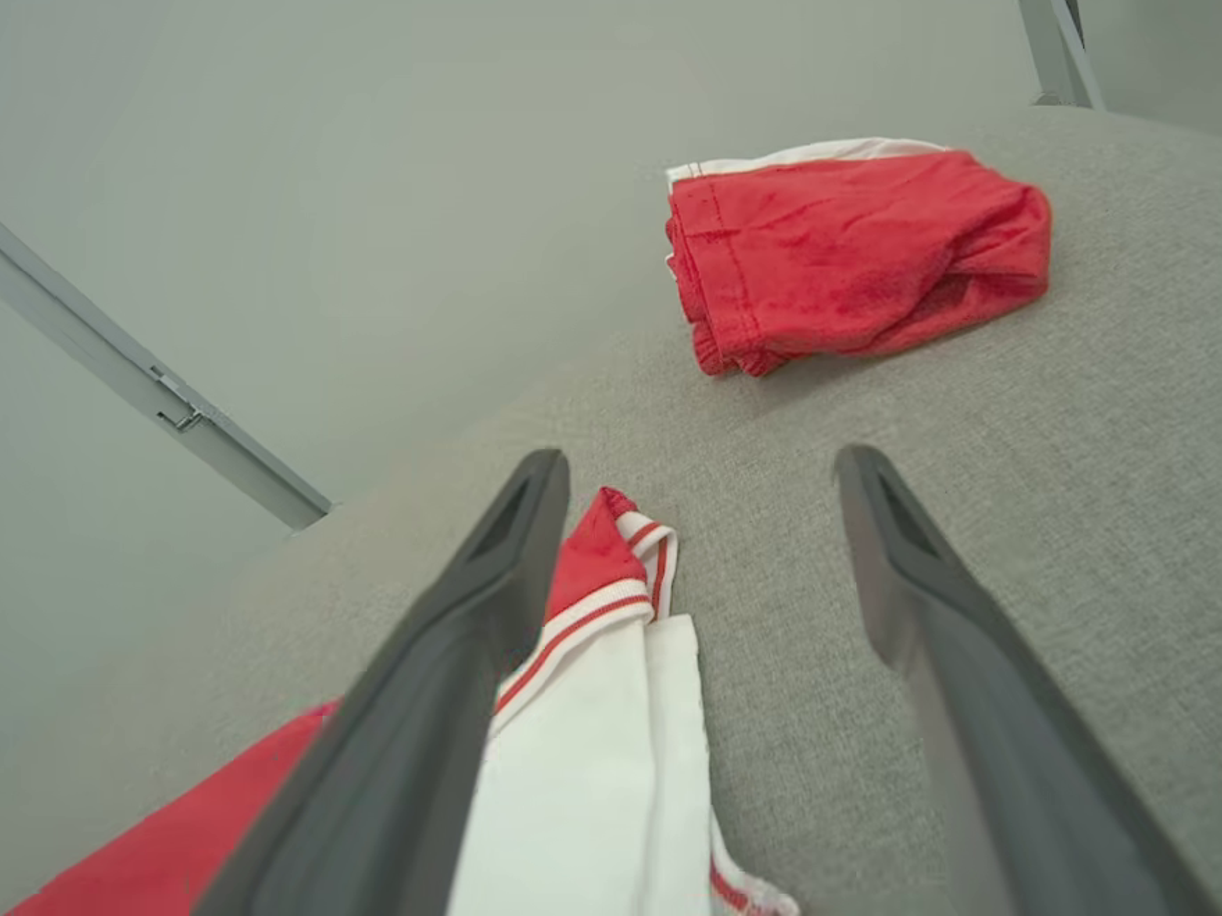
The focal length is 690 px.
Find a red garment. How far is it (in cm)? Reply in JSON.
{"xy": [841, 257], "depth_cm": 27.1}
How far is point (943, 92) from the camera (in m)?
0.644
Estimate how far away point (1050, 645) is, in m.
0.173
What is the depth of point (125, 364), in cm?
72.7
